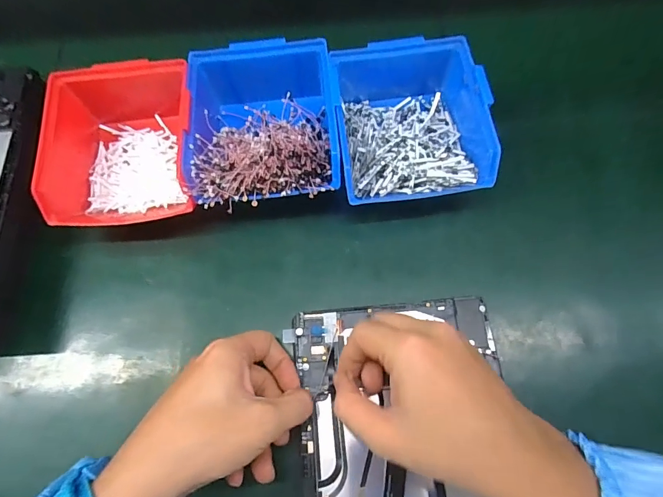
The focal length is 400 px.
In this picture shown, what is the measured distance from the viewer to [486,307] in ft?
1.027

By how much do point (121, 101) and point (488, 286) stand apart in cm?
38.8

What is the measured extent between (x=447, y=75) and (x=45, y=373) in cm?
42.4

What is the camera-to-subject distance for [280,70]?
0.359 metres

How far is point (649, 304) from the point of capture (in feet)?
1.007

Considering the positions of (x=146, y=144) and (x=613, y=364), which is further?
(x=146, y=144)

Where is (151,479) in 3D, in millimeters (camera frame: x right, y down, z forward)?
(-90, 116, 200)

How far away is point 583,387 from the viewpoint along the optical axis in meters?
0.297

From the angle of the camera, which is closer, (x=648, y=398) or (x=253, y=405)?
(x=253, y=405)

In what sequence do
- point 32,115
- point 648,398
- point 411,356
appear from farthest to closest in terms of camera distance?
point 32,115 > point 648,398 > point 411,356

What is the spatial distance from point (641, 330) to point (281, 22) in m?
0.702

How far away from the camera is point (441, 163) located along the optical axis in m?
0.338

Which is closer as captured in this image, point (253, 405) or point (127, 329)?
point (253, 405)

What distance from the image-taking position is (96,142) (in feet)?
1.265

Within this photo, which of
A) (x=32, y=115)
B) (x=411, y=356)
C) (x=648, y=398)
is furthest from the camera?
(x=32, y=115)

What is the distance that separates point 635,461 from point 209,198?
0.327 m

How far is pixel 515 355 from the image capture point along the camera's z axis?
307 mm

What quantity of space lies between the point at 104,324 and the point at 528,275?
0.353 metres

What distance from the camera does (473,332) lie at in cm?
30.1

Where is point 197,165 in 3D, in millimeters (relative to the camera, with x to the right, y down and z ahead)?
(-106, -66, 316)

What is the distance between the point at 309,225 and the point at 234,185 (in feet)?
0.238

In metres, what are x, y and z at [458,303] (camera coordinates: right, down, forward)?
(0.100, 0.043, 0.309)

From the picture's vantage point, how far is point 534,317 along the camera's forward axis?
12.43 inches
